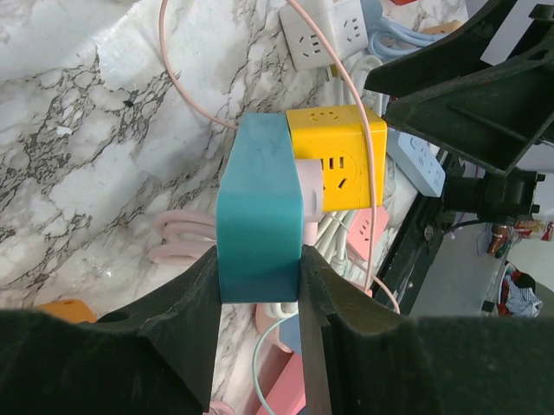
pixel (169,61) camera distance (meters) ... 0.25
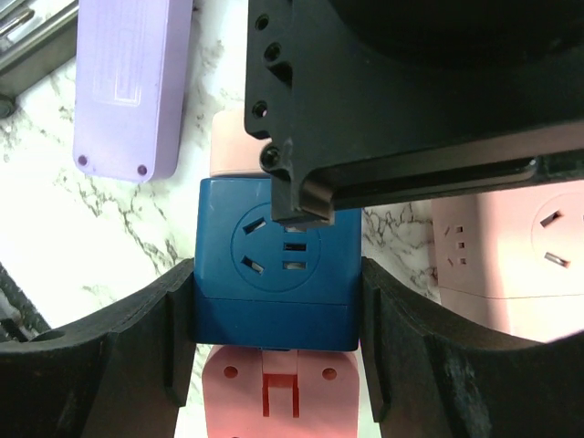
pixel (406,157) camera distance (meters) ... 0.05
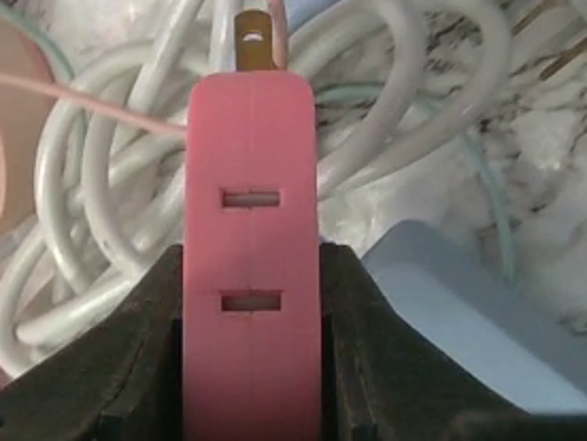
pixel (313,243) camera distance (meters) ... 0.11
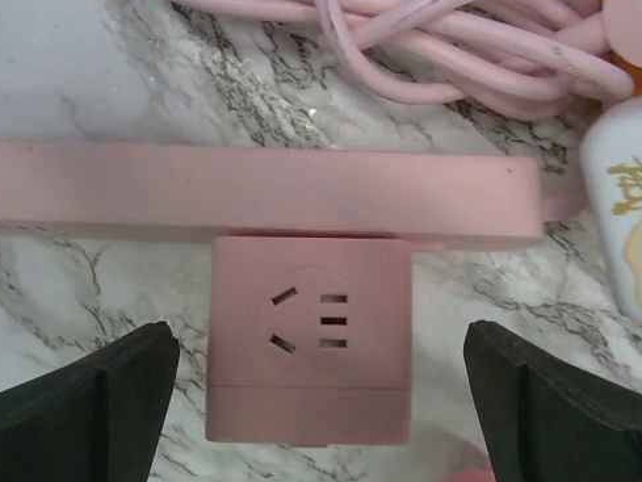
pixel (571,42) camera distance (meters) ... 0.16
